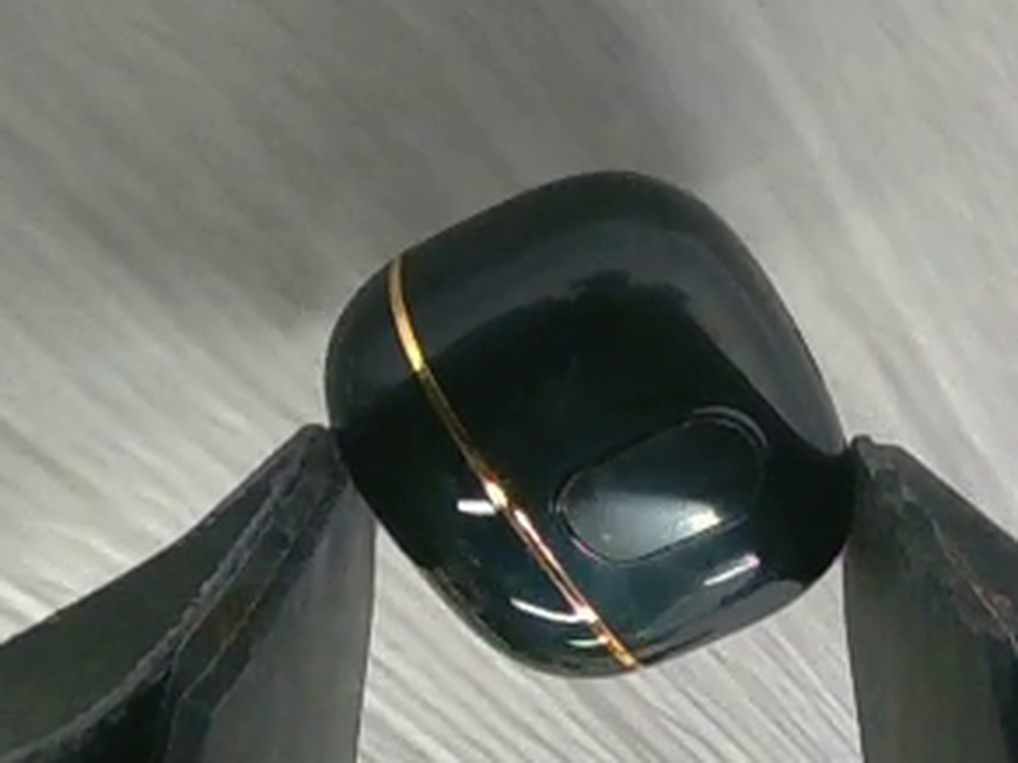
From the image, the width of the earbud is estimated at 1.7 inches.
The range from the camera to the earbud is 4.9 inches.
